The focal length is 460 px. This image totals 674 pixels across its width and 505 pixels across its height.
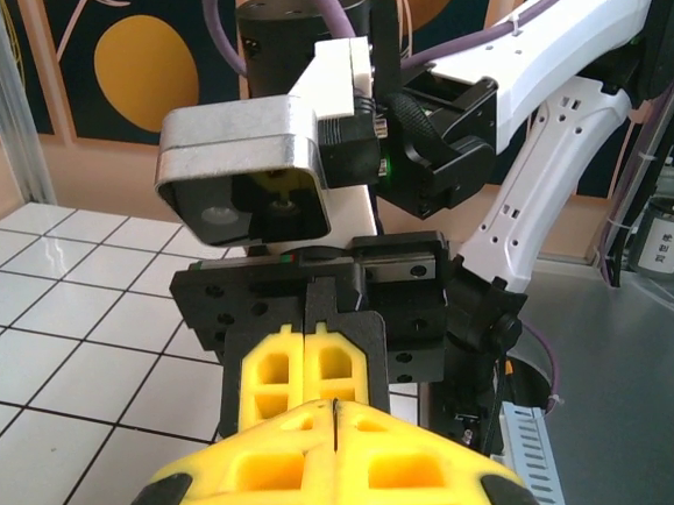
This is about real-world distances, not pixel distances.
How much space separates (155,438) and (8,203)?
62.5 cm

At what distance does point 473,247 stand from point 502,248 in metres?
0.029

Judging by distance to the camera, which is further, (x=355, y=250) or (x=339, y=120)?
(x=355, y=250)

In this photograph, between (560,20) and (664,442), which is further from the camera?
(664,442)

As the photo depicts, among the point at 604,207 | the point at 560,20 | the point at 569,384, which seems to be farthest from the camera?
the point at 604,207

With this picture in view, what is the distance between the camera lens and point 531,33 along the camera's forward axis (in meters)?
0.304

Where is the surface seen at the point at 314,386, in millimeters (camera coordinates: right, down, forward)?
(-7, 40, 136)

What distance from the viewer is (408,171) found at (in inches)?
9.87

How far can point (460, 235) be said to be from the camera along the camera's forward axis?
794 millimetres

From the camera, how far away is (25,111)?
2.566 feet

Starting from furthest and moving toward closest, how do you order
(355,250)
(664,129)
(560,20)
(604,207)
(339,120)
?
1. (604,207)
2. (664,129)
3. (560,20)
4. (355,250)
5. (339,120)

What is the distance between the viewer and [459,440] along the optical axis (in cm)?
45.0

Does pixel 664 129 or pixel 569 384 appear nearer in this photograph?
pixel 569 384

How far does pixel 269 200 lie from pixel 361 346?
5.3cm

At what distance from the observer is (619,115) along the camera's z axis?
0.387 metres

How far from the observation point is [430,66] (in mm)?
299

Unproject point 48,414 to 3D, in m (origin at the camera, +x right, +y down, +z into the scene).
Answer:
(-0.291, 0.164, 0.451)

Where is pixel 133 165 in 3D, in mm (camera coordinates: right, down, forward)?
(-367, -156, 819)

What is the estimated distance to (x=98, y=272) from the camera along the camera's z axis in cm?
65.3

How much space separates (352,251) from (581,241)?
0.713 m

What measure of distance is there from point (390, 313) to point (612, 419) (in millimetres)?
456

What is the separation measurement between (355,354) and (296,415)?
0.059 metres

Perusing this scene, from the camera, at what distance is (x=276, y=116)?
115 mm
